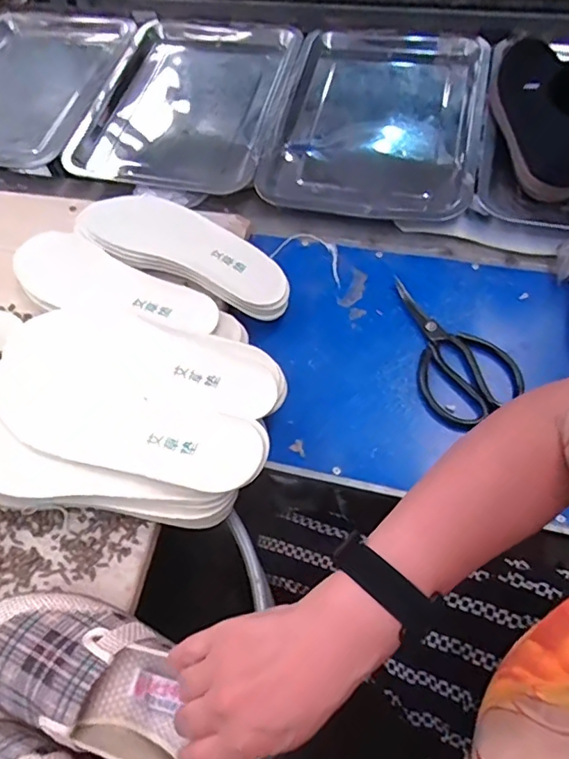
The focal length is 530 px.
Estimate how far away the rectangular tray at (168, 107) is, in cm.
78.9
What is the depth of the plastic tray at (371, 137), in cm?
74.9
